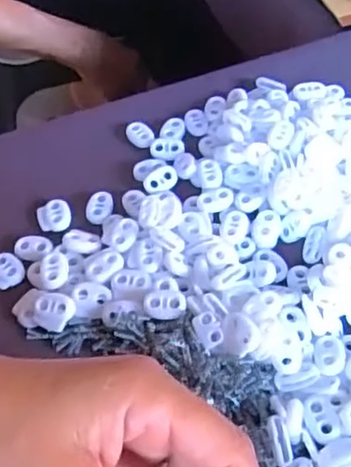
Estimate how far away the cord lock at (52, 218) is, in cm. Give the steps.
Edge pixels: (36, 215), (71, 215)
Real size ≈ 2.2 cm
Size in the image = 71 - 36 = 35 px
Focal length ≈ 580 px
Distance = focal length × real size / size in the image = 580 × 2.2 / 35 = 36.5 cm
